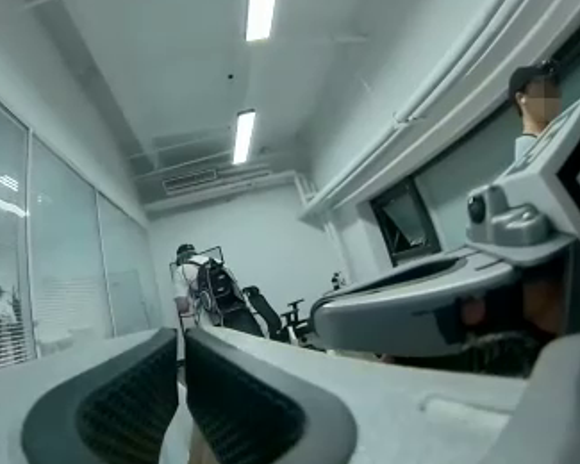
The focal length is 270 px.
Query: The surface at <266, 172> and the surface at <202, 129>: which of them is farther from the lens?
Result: surface at <266, 172>
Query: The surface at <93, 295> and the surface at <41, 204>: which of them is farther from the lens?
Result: surface at <93, 295>
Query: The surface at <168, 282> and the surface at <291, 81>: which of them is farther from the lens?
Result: surface at <168, 282>
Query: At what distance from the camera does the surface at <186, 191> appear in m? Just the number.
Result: 4.06
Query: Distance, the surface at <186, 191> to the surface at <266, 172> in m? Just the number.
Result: 1.38
